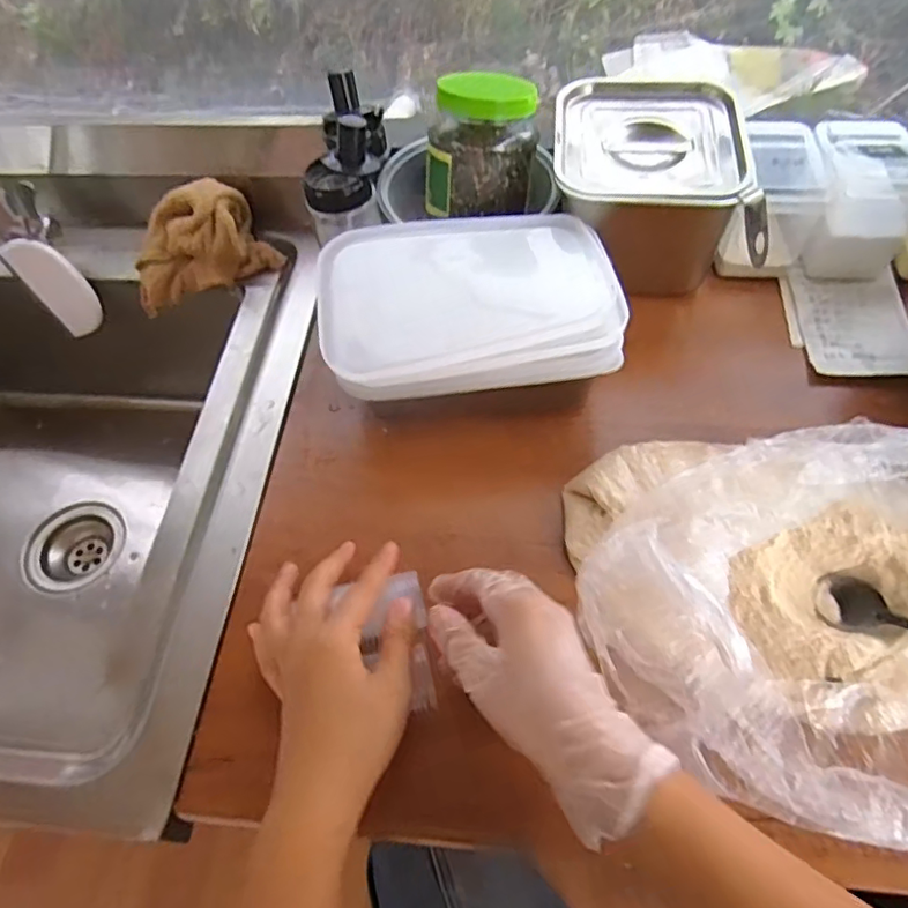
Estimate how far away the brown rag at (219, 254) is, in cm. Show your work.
Edges: (141, 306), (284, 254)
Actual size ~ 14.8 cm
Size in pixels = sqrt((284 - 141)**2 + (306 - 254)**2) = 152 px
Focal length ~ 650 px
Depth = focal length * actual size / size in pixels = 650 * 14.8 / 152 = 63.3 cm
